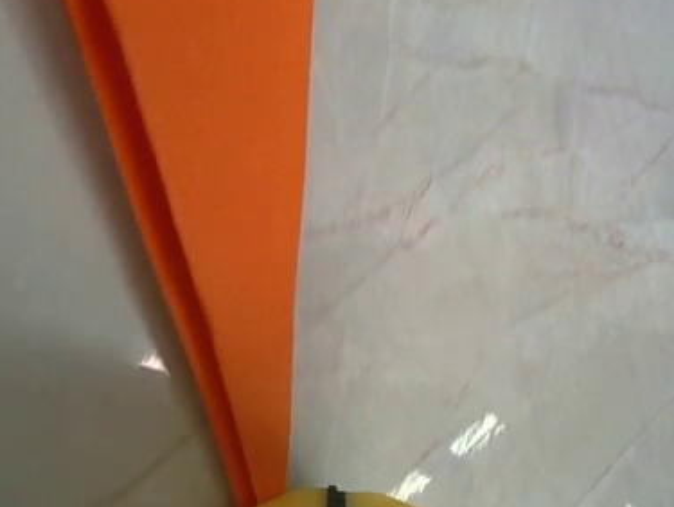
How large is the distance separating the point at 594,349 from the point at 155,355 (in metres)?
0.100

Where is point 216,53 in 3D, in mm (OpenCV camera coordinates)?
(-13, -21, 74)

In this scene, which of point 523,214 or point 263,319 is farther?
point 523,214

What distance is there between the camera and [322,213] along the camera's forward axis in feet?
0.292

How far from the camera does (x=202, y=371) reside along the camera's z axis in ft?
0.258

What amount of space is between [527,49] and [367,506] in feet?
0.248

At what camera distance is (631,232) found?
0.487 ft

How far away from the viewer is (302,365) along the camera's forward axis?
0.295 feet

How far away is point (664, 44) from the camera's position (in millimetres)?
148

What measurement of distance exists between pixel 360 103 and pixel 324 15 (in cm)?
1.2

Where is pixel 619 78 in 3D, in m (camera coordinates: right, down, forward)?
(0.055, -0.034, 0.137)

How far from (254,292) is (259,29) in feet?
0.096

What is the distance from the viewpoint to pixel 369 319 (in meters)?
0.097

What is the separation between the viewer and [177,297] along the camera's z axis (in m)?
0.075

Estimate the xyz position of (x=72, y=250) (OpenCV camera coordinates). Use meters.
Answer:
(-0.025, 0.000, 0.068)

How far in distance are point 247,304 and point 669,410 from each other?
13.8 centimetres

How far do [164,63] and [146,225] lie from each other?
0.016 metres

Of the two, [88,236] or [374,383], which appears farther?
[374,383]

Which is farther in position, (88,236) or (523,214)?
(523,214)

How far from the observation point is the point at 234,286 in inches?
3.13

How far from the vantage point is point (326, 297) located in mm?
91

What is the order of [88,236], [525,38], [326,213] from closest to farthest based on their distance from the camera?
1. [88,236]
2. [326,213]
3. [525,38]

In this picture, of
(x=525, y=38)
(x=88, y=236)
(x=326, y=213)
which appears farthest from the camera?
(x=525, y=38)
